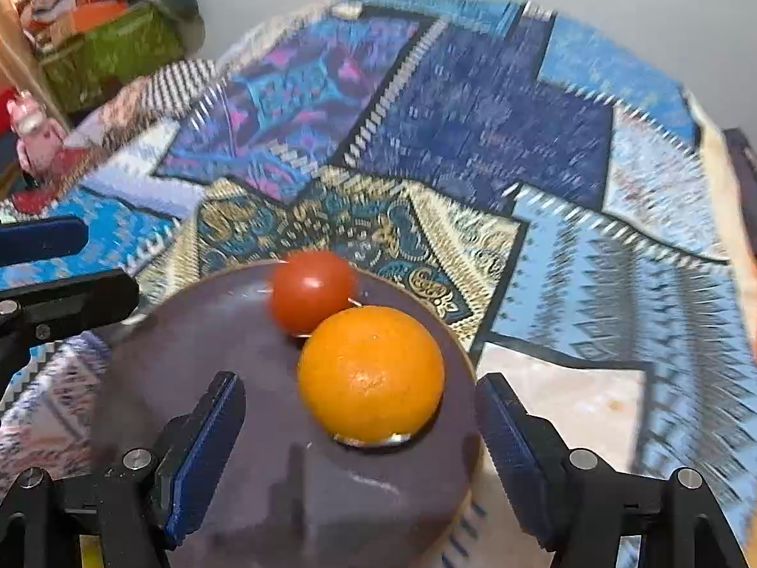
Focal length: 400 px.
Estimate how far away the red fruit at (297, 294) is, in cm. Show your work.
Physical size ≈ 4.8 cm
Edges: (270, 313), (347, 261)
Apparent size = √((347 - 270)² + (313 - 261)²) = 93 px
Depth = focal length · physical size / apparent size = 400 · 4.8 / 93 = 20.6 cm
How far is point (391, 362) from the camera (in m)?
0.159
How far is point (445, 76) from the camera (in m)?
0.342
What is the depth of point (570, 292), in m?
0.224
